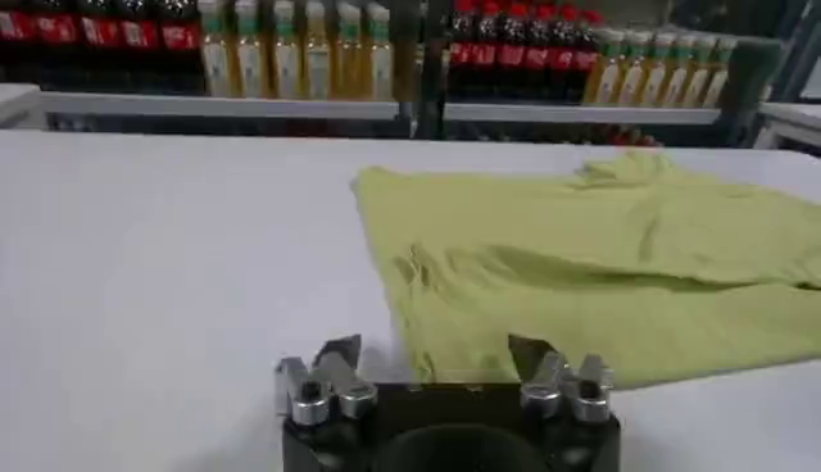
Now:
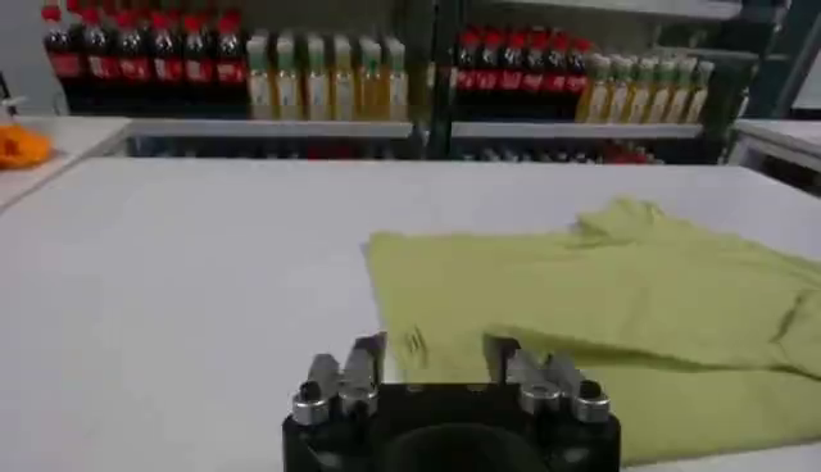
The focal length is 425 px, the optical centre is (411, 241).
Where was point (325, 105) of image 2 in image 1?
[295, 79]
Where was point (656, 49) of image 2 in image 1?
[669, 26]
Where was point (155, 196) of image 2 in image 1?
[19, 180]
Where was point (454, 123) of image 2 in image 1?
[447, 105]
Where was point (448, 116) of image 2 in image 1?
[439, 97]
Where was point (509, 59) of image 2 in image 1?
[510, 31]
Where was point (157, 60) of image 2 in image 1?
[84, 20]
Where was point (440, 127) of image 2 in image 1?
[431, 110]
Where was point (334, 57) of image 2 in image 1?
[305, 21]
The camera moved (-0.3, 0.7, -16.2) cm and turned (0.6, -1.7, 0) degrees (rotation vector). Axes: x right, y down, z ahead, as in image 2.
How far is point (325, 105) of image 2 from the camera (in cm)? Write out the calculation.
Match in image 1: (295, 79)
Lens distortion: small
With the camera's turn undone = (295, 79) rotated by (-0.6, 1.7, 0) degrees = (309, 85)
Shift in y = 85 − 105 = -20 px
Pixels from centre = 85 − 241 = -156 px
Depth = (focal length × move down − pixels from centre × move ahead) / shift = (425 × 0.7 − (-156) × (-16.2)) / (-20) = (297.5 − 2527.2) / (-20) = -2229.7 / (-20) = 111.5 cm
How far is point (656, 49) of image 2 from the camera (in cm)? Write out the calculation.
Match in image 1: (669, 26)
Lens distortion: small
With the camera's turn undone = (669, 26) rotated by (-0.6, 1.7, 0) degrees = (685, 28)
Shift in x = 685 − 656 = 29 px
Pixels from centre = 685 − 411 = 274 px
Depth = (focal length × move right − pixels from centre × move ahead) / shift = (425 × (-0.3) − 274 × (-16.2)) / 29 = (-127.5 − (-4438.8)) / 29 = 4311.3 / 29 = 148.7 cm
